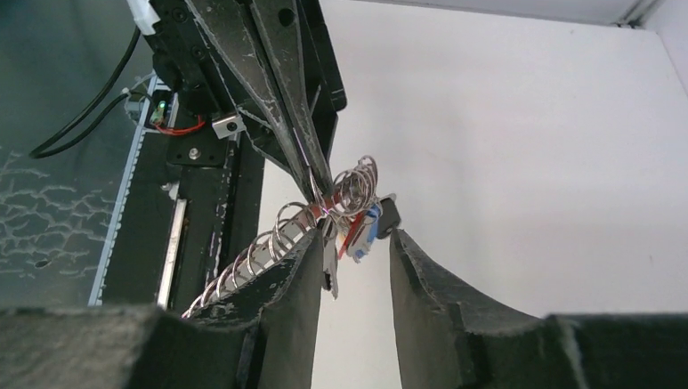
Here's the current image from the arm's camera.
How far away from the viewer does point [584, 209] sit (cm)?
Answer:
Approximately 52.1 centimeters.
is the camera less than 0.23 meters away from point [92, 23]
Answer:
no
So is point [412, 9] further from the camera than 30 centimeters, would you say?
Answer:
yes
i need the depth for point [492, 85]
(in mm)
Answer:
I'd estimate 601 millimeters.
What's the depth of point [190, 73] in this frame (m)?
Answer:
Depth: 0.400 meters.
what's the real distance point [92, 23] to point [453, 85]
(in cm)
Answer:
About 55.3 centimeters.
